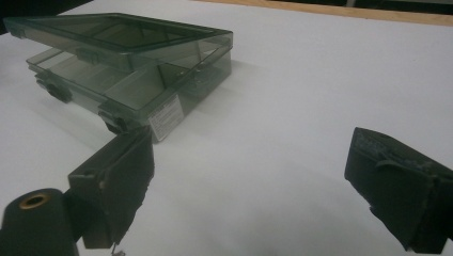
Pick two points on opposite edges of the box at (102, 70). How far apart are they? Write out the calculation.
True span ≈ 21.4 cm
Opposite edges: (28, 59), (213, 88)
Span in pixels = √((213 − 28)² + (88 − 59)²) = 187 px
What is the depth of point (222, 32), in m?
0.236
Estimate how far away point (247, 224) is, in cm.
14.7
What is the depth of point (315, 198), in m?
0.154
